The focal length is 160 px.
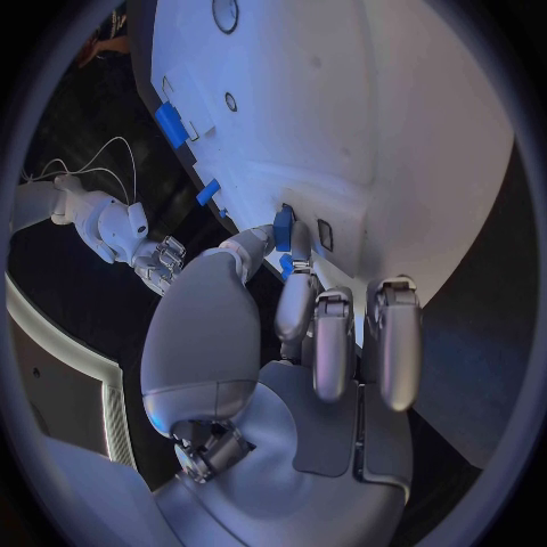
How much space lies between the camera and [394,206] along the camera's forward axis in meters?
0.059

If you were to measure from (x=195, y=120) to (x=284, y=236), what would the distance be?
0.441 ft

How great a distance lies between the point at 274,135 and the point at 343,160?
4.5 cm

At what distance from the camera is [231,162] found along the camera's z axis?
6.15 inches

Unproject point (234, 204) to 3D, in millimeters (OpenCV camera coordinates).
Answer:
(-66, -86, 223)

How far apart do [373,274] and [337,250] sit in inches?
1.22

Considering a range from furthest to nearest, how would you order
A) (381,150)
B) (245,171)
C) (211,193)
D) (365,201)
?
1. (211,193)
2. (245,171)
3. (365,201)
4. (381,150)

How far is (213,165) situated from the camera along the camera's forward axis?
0.188 meters

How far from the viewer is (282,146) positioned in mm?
82

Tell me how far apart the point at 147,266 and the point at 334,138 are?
331 millimetres

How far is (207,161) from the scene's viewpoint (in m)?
0.207

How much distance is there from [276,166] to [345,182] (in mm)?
56

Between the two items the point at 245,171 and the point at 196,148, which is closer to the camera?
the point at 245,171

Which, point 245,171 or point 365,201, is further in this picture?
point 245,171

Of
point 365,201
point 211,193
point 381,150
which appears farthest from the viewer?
point 211,193

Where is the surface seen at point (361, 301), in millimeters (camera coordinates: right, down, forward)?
(83, 21, 138)

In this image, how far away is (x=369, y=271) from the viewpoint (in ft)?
0.342

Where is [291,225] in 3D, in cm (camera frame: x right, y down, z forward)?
(1.1, -3.1, 11.7)

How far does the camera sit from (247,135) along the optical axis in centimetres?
9.7

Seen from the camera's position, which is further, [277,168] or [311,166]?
[277,168]

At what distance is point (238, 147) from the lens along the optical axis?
12.0 centimetres

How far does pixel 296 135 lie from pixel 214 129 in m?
0.121

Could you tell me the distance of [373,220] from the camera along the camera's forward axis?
0.075 metres
